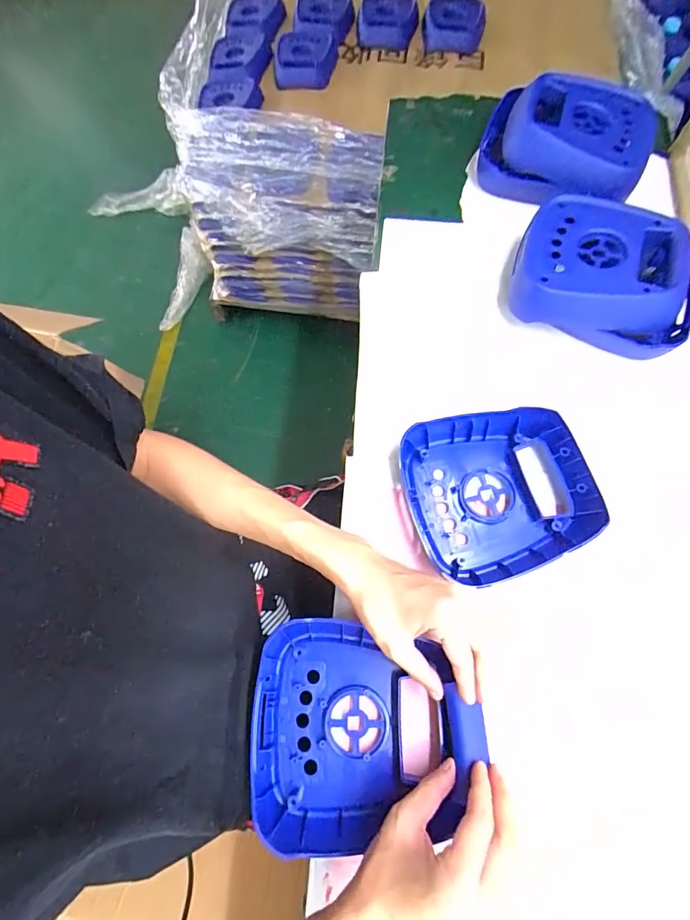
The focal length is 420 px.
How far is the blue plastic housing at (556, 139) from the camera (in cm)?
58.1
